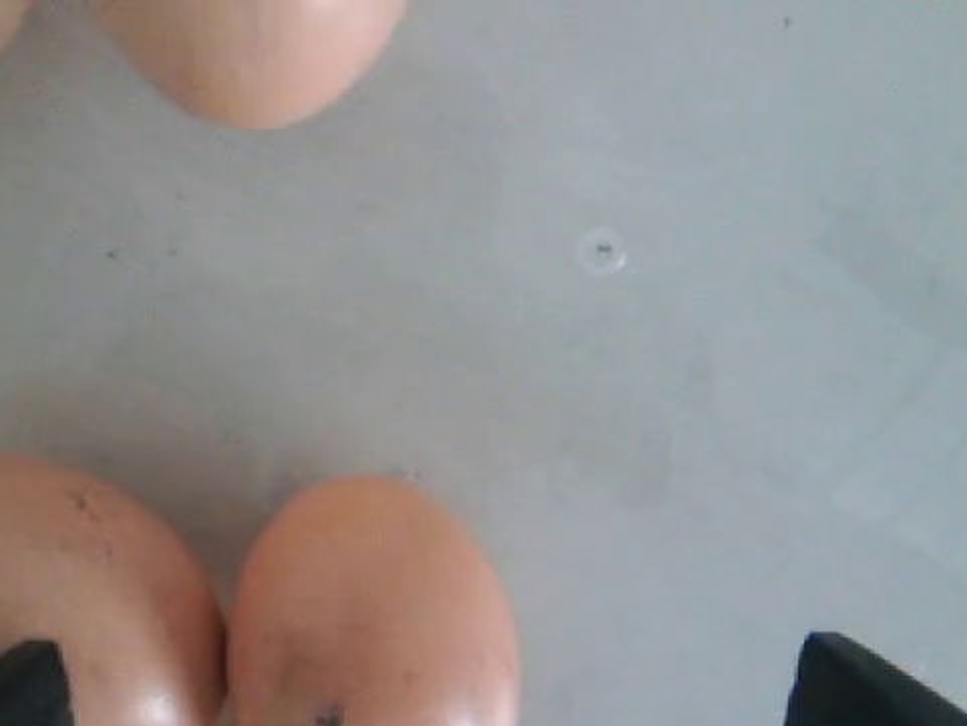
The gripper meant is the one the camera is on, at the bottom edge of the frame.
How far away is the brown egg at pixel (x=374, y=648) from the hand's fingertips? Report lengths in inches. Leave out the unit. Answer: 0.4
